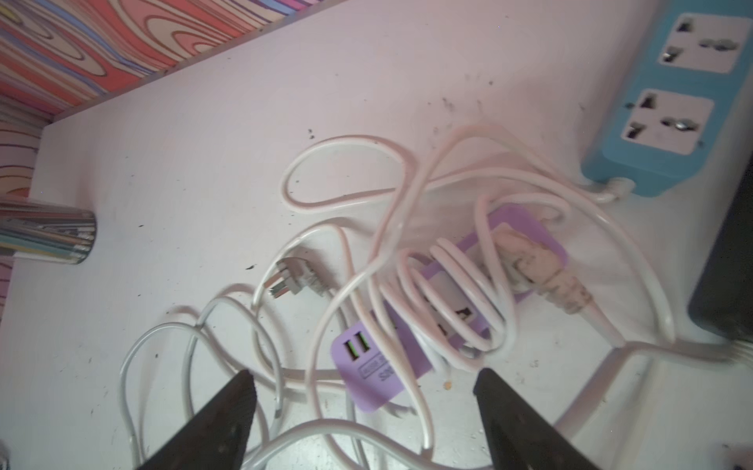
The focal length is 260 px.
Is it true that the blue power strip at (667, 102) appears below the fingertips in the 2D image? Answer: no
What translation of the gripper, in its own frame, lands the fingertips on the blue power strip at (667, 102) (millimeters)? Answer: right: 190 millimeters / up: 84 millimeters / forward: 122 millimeters
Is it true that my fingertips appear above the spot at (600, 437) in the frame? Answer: yes
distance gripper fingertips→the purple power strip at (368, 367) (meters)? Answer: roughly 0.085 meters
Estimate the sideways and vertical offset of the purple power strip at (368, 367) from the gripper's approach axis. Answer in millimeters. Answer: right: 2 millimeters / down: 64 millimeters
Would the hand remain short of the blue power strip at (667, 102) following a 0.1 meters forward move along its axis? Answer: yes
